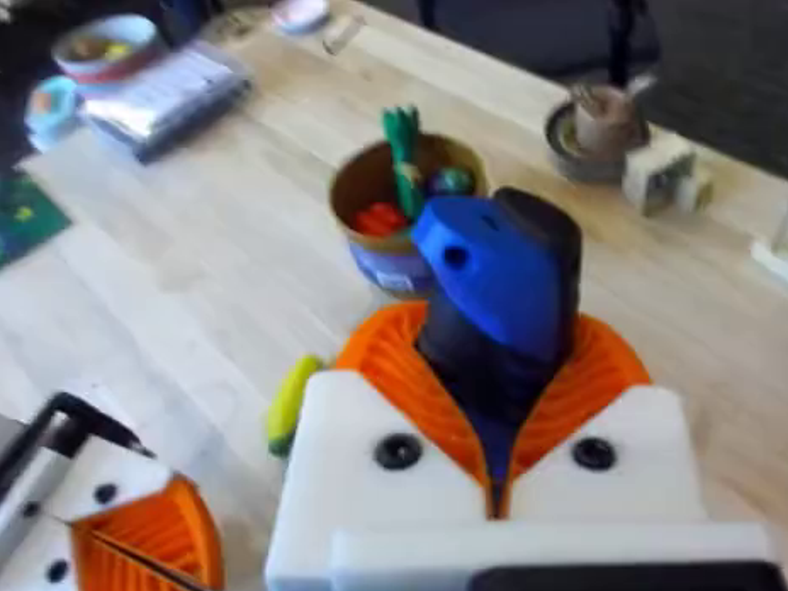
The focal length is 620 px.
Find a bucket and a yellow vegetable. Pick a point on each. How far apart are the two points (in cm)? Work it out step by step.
Bucket: pixel (394, 269), depth ≈ 53.4 cm
Yellow vegetable: pixel (286, 408), depth ≈ 49.3 cm
Difference in the image plane ≈ 13.8 cm
Depth difference = 53.4 − 49.3 = 4.1 cm
Straight-line distance = √(difference in the image plane² + depth difference²) = √(13.8² + 4.1²) = 14.4 cm
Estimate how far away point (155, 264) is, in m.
0.656
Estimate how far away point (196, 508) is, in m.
0.301
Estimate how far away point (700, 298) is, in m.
0.556
